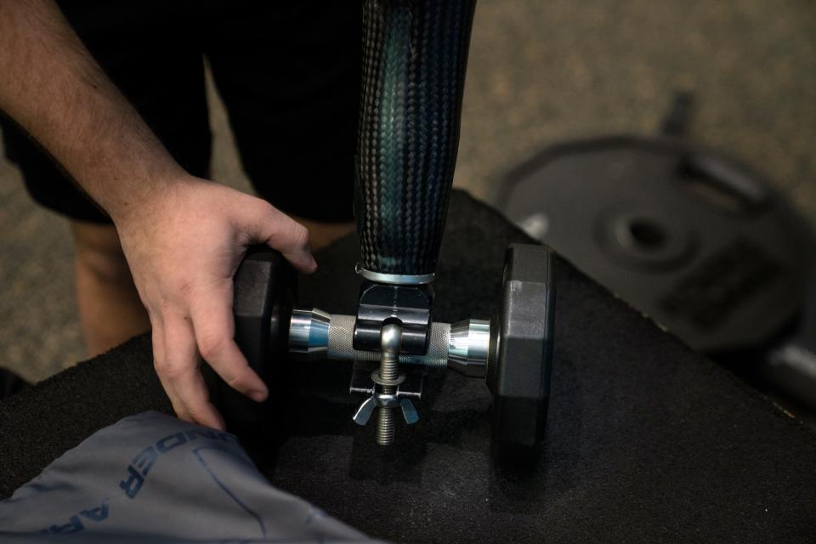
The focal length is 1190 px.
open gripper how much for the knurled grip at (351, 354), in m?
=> About 0.033 m
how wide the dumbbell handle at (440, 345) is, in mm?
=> About 33 mm
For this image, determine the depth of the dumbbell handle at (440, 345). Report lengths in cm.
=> About 80.5 cm
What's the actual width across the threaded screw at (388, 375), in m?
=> About 0.011 m
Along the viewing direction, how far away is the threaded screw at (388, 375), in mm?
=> About 790 mm
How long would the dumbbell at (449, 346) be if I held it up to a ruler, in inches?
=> About 8.3 in
